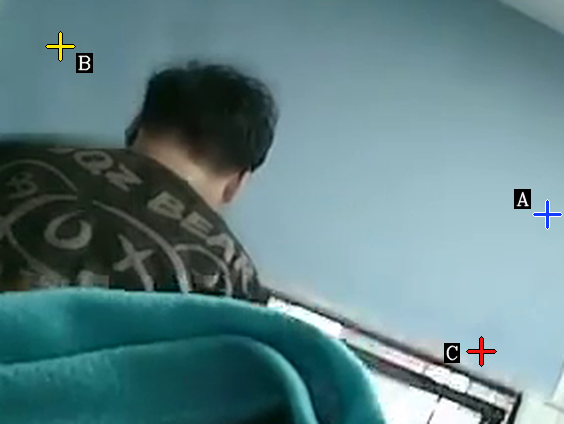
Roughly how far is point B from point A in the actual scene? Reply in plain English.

It comes to 3.8 feet.

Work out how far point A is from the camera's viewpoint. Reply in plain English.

I'd say 6.9 feet.

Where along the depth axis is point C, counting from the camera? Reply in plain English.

Looks like 6.5 feet.

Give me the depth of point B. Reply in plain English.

Maybe 6.3 feet.

